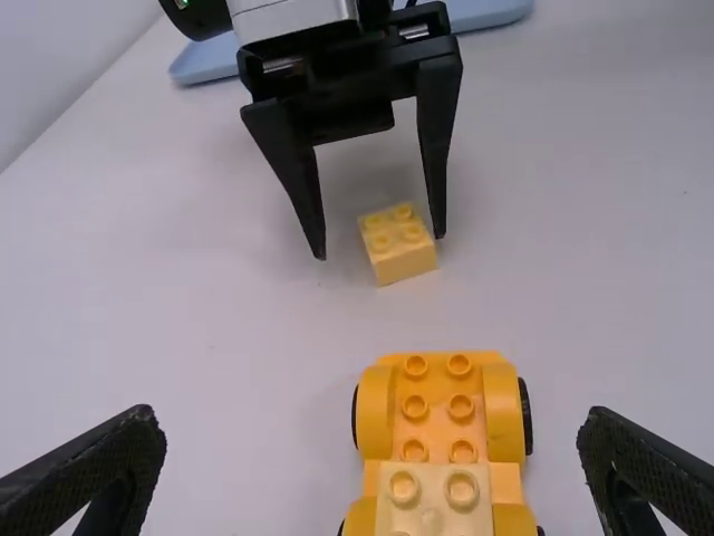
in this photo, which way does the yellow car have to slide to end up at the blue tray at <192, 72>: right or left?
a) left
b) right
a
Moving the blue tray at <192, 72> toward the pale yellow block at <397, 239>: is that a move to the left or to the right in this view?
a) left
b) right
b
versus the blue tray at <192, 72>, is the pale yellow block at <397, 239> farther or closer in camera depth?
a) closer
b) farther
a
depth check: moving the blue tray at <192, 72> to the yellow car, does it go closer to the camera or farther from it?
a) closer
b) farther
a
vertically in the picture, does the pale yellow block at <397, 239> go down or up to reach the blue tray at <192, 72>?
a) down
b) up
b
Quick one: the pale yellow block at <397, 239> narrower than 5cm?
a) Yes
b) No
a
